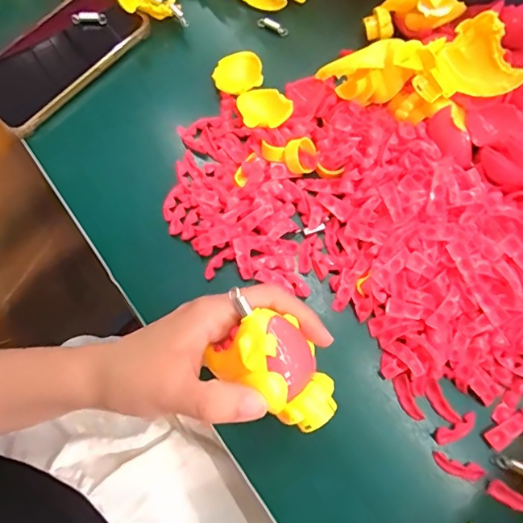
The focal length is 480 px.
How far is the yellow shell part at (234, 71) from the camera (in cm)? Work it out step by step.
Edge pixels: (211, 76), (263, 76)
Physical span ≈ 4.2 cm
Apparent span = 263 - 211 = 52 px
Depth = focal length · physical span / apparent span = 480 · 4.2 / 52 = 38.8 cm
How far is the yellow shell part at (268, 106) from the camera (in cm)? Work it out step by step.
Edge pixels: (237, 108), (293, 108)
Physical span ≈ 4.3 cm
Apparent span = 293 - 237 = 56 px
Depth = focal length · physical span / apparent span = 480 · 4.3 / 56 = 36.9 cm
